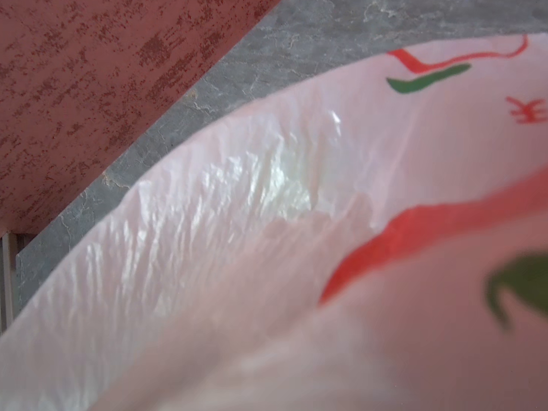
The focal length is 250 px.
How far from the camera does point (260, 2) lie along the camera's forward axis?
38.7cm

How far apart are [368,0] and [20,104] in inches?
16.22

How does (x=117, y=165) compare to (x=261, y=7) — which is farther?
(x=261, y=7)

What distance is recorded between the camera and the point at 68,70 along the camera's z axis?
30.3 cm

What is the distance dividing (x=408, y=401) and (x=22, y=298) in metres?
0.404

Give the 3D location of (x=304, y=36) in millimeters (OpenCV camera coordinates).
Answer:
(37, -189, 297)

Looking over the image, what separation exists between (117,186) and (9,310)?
0.175m

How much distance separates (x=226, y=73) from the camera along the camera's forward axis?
32.4 cm

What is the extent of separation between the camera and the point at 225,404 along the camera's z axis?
0.289 feet

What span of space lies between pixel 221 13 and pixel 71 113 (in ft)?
0.782

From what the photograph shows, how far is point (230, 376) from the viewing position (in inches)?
3.56

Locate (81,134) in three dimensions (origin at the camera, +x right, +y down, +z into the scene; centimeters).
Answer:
(-25.9, -9.0, 35.1)

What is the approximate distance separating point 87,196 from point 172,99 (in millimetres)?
176

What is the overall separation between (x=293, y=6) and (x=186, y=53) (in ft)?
0.532

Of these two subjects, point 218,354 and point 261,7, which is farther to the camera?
point 261,7

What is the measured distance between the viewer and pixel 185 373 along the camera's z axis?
10.4 centimetres

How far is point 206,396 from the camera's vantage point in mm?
76

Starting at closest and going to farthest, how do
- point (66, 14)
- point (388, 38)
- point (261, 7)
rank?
point (388, 38)
point (66, 14)
point (261, 7)

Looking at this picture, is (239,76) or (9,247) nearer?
(239,76)

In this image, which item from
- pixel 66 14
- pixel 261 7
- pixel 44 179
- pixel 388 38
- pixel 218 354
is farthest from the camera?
pixel 261 7

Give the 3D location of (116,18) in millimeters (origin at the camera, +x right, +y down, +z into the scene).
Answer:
(-184, -206, 300)

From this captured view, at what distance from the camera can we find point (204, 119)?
0.306 meters

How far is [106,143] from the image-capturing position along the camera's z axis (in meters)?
0.376
